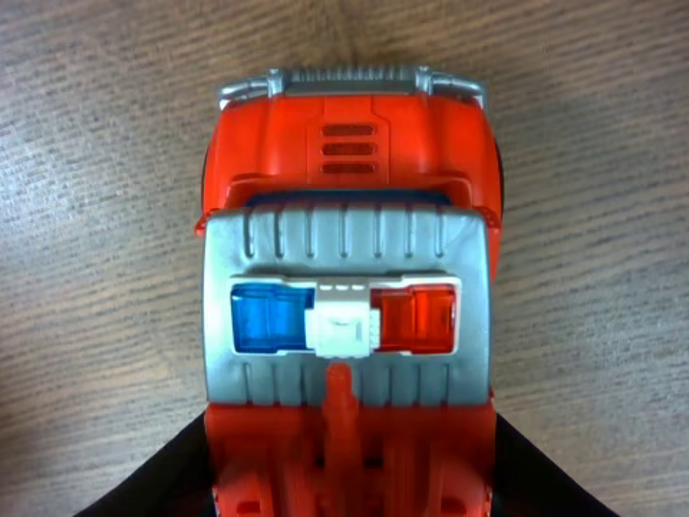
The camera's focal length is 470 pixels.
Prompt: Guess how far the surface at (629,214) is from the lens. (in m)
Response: Roughly 0.125 meters from the viewpoint.

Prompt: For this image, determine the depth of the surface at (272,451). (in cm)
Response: The surface at (272,451) sits about 7.3 centimeters away.

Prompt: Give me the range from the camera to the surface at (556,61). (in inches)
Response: 4.5 inches, roughly.

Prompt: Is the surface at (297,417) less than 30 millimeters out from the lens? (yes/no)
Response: No

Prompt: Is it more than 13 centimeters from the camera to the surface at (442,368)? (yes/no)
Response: No

